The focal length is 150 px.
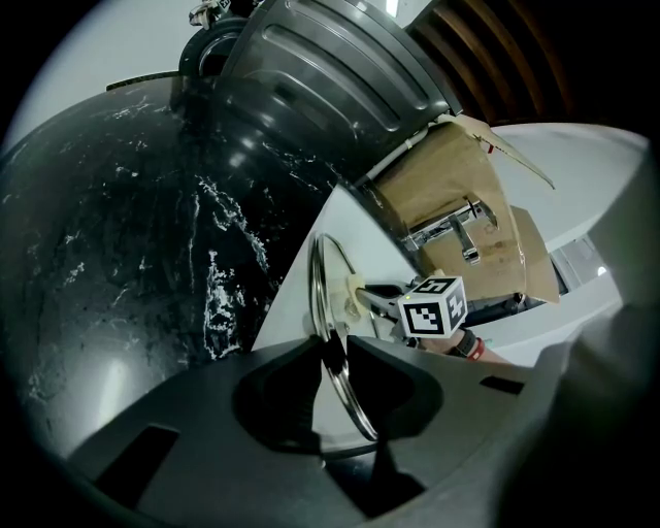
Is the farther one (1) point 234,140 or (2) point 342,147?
(2) point 342,147

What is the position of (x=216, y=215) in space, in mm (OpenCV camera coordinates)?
(-67, -28, 77)

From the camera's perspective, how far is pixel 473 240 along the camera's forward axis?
0.316 metres

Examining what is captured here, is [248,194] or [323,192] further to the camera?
[323,192]

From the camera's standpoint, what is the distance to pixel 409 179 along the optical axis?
0.349 m

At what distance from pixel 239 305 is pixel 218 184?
3.16 inches

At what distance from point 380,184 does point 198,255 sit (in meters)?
0.518

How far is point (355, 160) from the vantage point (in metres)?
0.410

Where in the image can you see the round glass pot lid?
[332,300]

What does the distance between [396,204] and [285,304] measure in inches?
14.28

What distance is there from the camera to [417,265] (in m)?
0.320

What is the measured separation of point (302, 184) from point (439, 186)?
12.66 inches

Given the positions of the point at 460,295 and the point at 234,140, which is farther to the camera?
the point at 460,295

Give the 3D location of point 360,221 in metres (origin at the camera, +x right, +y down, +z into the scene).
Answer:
(0.056, -0.076, 0.283)

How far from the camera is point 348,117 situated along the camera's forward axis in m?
0.310

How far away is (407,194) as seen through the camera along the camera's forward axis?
35.2 cm

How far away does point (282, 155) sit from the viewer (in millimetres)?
141

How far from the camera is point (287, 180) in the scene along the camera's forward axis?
0.427 ft
